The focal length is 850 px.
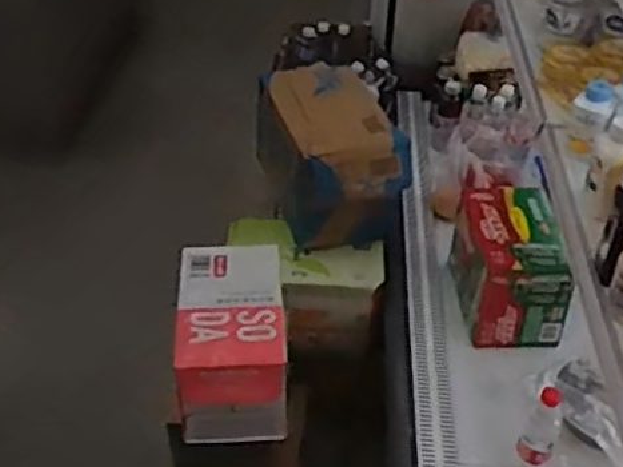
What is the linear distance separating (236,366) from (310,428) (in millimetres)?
535

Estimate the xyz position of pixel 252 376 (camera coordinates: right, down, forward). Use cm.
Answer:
(-9.4, 23.0, 135.8)

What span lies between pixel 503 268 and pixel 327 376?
489mm

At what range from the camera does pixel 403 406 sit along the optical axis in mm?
1517

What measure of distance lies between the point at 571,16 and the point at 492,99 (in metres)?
0.516

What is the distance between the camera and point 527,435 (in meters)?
1.394

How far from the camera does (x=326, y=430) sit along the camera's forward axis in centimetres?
183.4

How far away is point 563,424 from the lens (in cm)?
137.0

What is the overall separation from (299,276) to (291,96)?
1.197 ft

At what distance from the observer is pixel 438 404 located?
149.9 centimetres

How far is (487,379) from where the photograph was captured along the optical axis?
150.1 centimetres

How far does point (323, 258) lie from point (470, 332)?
33.3 cm

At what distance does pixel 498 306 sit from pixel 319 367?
0.429 metres

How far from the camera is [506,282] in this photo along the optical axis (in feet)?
5.031

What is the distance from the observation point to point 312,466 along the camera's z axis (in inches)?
72.47

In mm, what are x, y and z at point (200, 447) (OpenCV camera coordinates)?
(-194, 374, 1481)

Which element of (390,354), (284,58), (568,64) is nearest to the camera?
(568,64)

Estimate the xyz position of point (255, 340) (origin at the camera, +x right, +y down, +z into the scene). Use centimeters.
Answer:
(-9.0, 17.3, 136.7)

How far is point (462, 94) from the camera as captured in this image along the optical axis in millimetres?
2071

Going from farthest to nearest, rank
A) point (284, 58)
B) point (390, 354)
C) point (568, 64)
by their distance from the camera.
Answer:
point (284, 58)
point (390, 354)
point (568, 64)

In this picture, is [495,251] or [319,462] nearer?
[495,251]

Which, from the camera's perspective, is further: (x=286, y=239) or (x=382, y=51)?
(x=382, y=51)
